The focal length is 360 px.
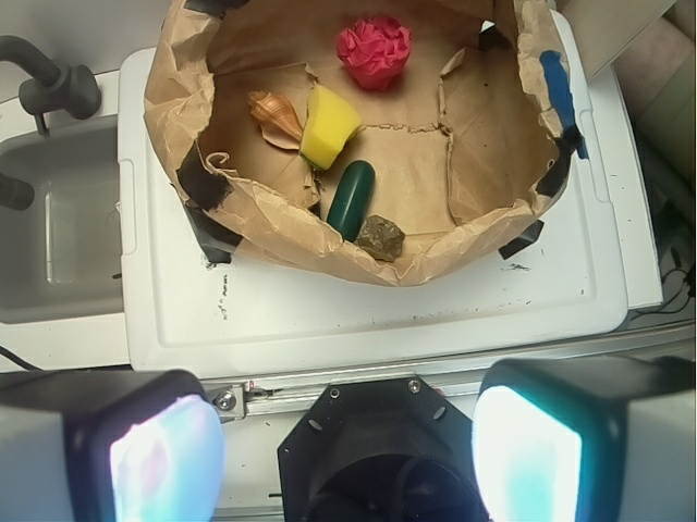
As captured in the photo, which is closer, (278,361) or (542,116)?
(542,116)

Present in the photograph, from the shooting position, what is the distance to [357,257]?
167 mm

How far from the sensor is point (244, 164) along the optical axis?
0.964 ft

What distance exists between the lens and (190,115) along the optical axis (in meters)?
0.193

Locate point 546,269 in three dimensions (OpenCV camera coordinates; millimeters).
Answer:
(172, 2, 281)

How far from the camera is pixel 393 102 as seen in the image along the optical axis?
293mm

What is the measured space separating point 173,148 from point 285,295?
0.141 meters

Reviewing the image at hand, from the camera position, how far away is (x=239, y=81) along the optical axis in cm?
29.8

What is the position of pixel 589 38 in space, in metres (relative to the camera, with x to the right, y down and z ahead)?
(0.222, -0.196, 0.281)

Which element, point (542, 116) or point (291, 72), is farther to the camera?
point (291, 72)

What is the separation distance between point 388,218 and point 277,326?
0.404 feet

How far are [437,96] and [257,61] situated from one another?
0.155 metres

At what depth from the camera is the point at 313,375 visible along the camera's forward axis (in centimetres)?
28.0

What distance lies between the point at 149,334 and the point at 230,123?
0.612 ft

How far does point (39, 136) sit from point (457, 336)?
43.2cm

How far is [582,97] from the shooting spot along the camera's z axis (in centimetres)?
29.4

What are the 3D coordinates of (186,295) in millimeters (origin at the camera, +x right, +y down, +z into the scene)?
(-118, 24, 291)

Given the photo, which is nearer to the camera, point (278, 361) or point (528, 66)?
point (528, 66)

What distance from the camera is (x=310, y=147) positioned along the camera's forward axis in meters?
0.251

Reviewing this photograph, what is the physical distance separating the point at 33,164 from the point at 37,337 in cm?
19.1

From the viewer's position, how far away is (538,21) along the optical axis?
0.185 meters
